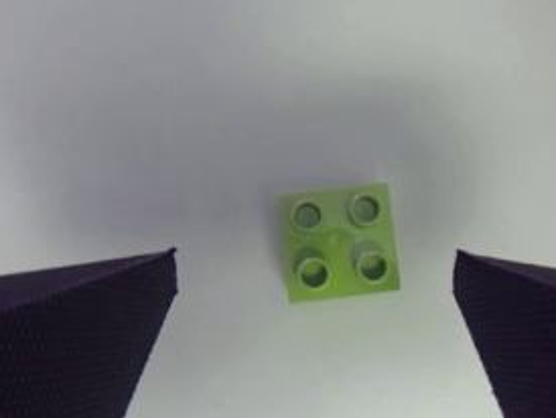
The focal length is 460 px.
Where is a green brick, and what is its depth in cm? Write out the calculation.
Location: (335, 220)
Edge pixels: (282, 249), (395, 235)
Size in pixels = √((395 − 282)² + (249 − 235)²) = 114 px
True size ≈ 3.2 cm
Distance = focal length × true size ÷ size in pixels = 460 × 3.2 ÷ 114 = 12.9 cm
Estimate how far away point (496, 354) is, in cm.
8.4
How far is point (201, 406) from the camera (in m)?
0.130
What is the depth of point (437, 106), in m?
0.158
